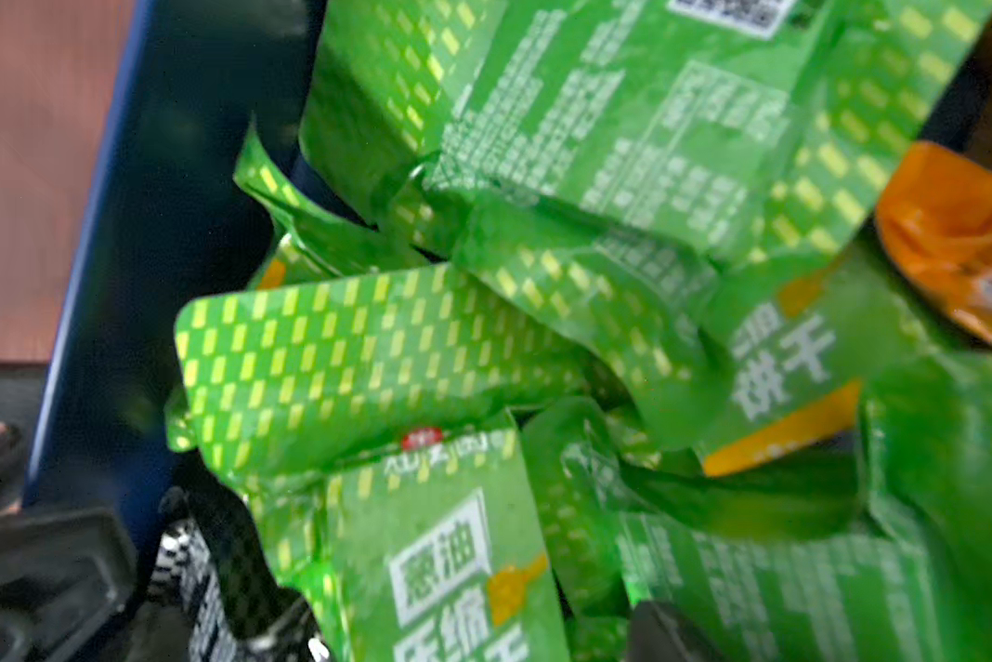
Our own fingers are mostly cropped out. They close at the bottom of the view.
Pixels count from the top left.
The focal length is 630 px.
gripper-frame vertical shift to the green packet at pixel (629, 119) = 7.0 centimeters up
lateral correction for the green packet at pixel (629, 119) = right
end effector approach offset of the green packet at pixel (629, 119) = 2.2 centimeters
